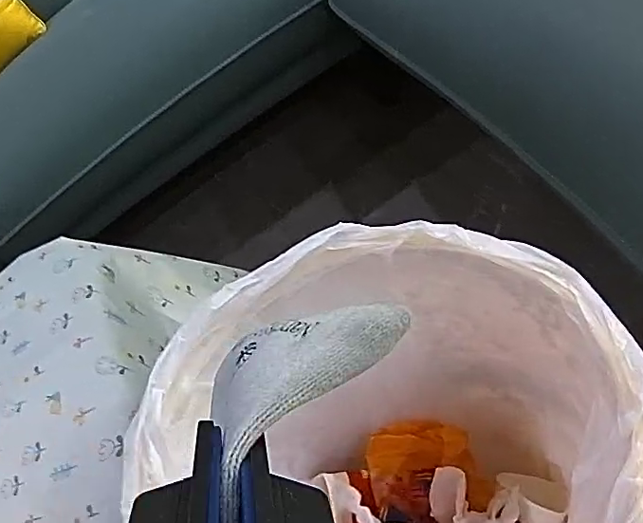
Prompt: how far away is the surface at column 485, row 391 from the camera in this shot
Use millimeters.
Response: 395 millimeters

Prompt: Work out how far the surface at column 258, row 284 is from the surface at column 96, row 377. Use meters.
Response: 0.148 meters

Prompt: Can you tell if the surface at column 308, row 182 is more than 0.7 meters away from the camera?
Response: yes

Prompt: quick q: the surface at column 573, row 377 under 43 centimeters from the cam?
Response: yes

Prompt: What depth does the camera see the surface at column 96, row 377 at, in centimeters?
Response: 37.5 centimeters

